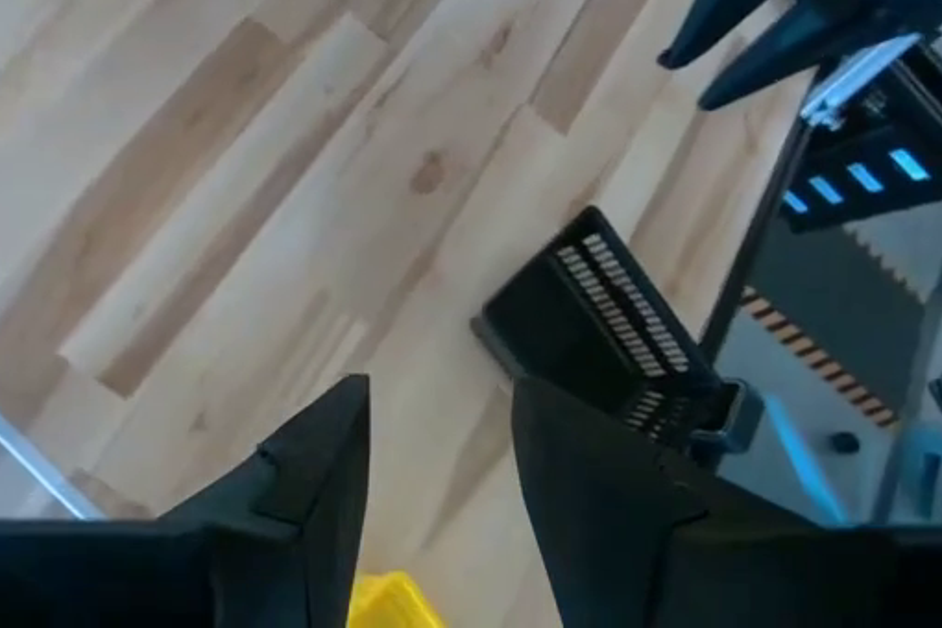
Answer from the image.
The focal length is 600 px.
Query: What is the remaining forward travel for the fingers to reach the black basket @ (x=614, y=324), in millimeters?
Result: 301
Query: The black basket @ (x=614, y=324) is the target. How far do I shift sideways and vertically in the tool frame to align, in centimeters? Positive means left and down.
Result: -14.4, 10.6
